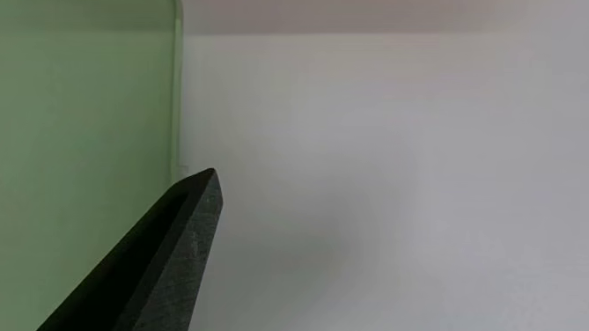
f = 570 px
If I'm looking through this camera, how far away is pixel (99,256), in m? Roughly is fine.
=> 0.34 m.
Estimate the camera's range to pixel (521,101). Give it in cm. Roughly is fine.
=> 35 cm.
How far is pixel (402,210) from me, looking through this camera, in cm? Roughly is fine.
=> 33 cm.
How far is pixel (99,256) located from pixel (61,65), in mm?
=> 122 mm.
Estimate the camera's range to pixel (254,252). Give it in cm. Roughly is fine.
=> 33 cm.
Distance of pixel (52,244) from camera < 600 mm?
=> Yes.
